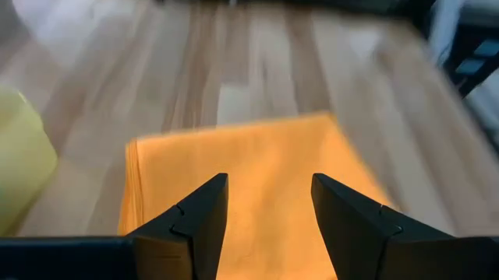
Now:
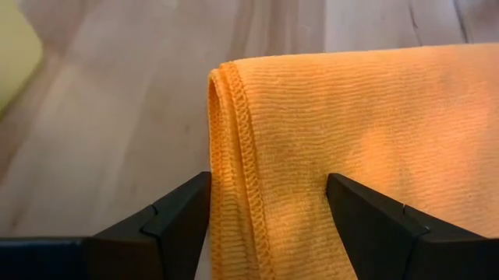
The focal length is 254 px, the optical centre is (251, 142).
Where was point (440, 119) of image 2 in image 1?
[288, 177]
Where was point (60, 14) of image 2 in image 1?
[82, 144]
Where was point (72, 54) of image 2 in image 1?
[88, 164]
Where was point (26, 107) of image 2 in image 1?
[64, 195]
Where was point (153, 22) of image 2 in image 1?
[131, 142]
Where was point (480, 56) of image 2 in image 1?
[310, 141]
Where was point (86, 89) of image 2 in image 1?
[96, 182]
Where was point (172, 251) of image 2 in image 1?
on the gripper
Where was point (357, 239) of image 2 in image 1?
on the gripper
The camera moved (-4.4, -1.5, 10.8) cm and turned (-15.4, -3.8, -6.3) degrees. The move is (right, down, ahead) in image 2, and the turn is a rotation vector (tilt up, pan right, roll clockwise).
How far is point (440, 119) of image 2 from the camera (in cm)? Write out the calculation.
Match in image 1: (288, 177)
Lens distortion: small
Without the rotation = (288, 177) rotated by (15.4, 3.8, 6.3) degrees = (305, 113)
Disparity in x = 305 - 440 = -135 px
Pixels from centre = 305 - 251 = 54 px
Depth = (focal length * move right - pixels from centre * move ahead) / disparity = (254 * (-4.4) - 54 * 10.8) / (-135) = (-1117.6 - 583.2) / (-135) = -1700.8 / (-135) = 12.6 cm
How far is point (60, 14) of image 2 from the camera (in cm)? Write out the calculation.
Match in image 1: (82, 144)
Lens distortion: small
Without the rotation = (82, 144) rotated by (15.4, 3.8, 6.3) degrees = (103, 58)
Disparity in y = 58 - 14 = 44 px
Pixels from centre = 58 - 142 = -84 px
Depth = (focal length * move down - pixels from centre * move ahead) / disparity = (254 * (-1.5) - (-84) * 10.8) / 44 = (-381 - (-907.2)) / 44 = 526.2 / 44 = 12.0 cm
